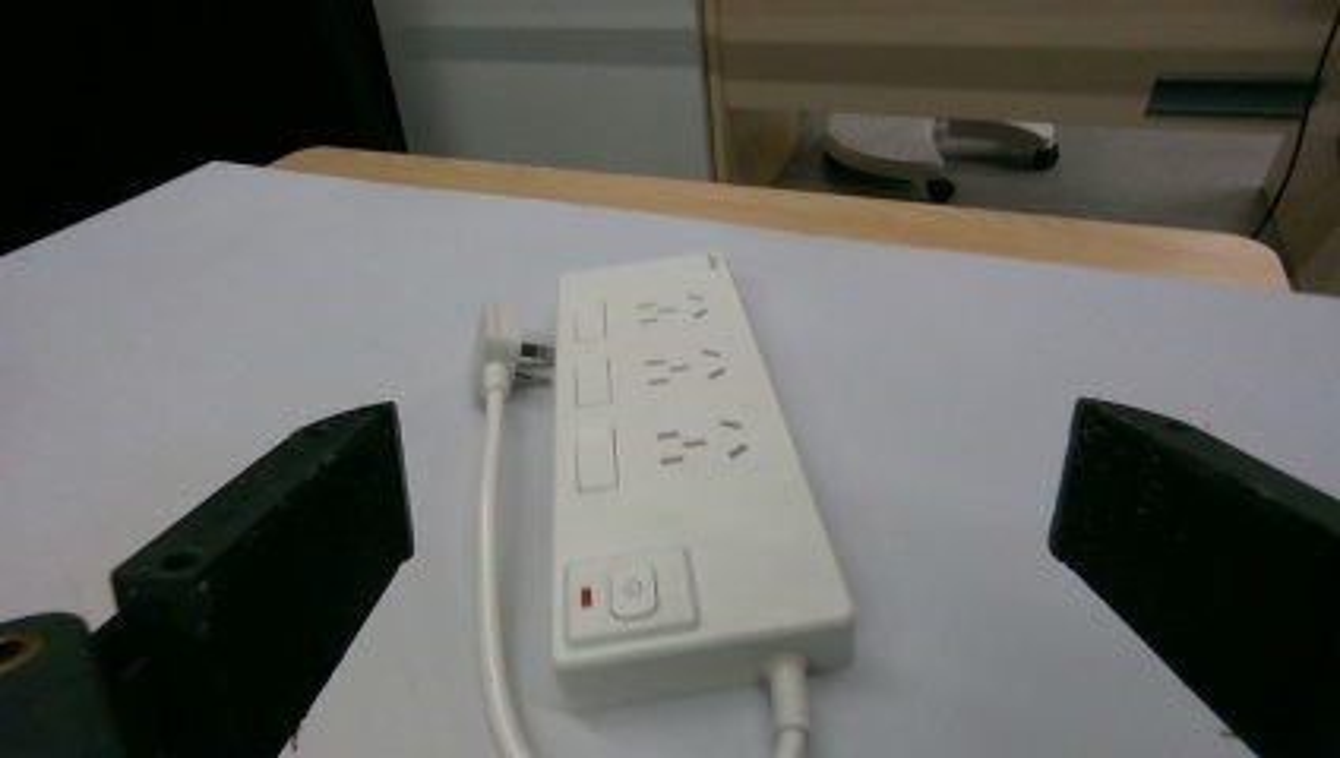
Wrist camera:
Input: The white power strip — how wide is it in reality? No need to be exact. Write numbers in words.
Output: eighty-two millimetres
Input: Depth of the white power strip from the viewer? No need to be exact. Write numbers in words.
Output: two hundred millimetres
